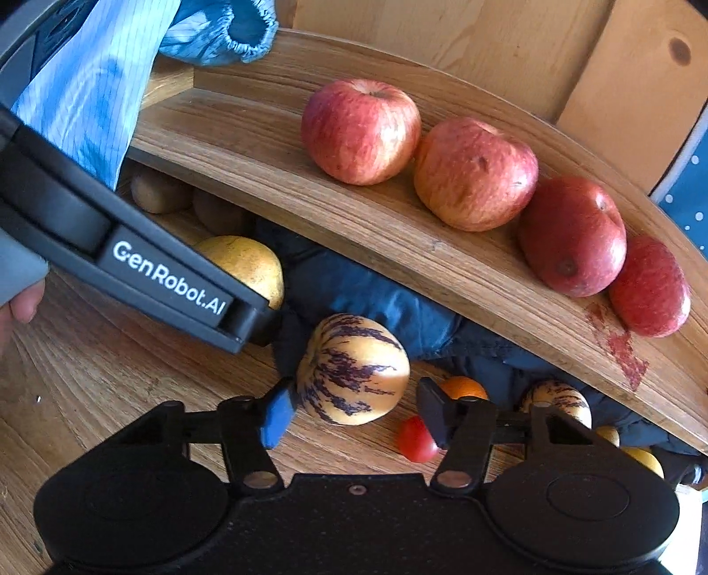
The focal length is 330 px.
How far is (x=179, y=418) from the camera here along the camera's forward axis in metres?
0.075

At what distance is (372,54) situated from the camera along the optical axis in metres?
0.170

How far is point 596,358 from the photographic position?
144 mm

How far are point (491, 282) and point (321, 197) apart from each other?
0.096m

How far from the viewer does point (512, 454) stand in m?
0.158

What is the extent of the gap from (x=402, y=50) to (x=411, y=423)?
0.777 feet

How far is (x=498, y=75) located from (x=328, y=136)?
0.130 meters

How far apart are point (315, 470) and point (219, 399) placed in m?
0.060

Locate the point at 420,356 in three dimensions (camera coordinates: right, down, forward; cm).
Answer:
(3.5, 3.0, 18.2)

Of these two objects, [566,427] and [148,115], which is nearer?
[566,427]

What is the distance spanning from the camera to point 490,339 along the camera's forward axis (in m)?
0.162

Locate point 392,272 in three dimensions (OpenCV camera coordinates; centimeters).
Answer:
(1.6, -1.5, 15.4)

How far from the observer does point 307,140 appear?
0.152 meters

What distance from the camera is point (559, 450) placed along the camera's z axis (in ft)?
0.198

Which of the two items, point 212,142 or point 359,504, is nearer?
point 359,504

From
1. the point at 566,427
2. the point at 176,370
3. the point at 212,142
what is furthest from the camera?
the point at 212,142

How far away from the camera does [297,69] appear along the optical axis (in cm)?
19.1

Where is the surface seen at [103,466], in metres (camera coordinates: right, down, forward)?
(-0.053, 0.034, 0.047)

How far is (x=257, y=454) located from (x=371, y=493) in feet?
0.088

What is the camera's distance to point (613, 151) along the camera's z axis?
15.4 cm

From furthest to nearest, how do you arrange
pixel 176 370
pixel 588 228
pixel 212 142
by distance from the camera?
1. pixel 212 142
2. pixel 176 370
3. pixel 588 228

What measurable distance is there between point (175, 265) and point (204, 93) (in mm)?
248

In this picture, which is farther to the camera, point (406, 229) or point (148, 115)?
point (148, 115)
